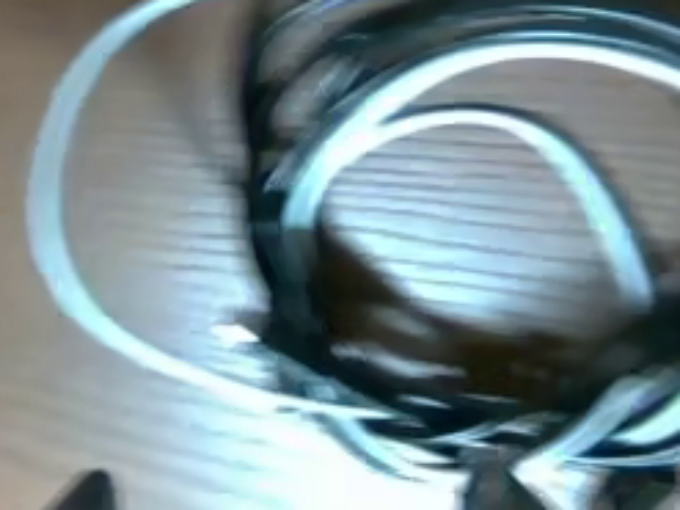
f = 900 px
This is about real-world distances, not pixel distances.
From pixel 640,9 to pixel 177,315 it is 14 centimeters.
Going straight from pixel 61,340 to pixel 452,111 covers 13 centimeters.
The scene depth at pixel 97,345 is 25 centimeters.
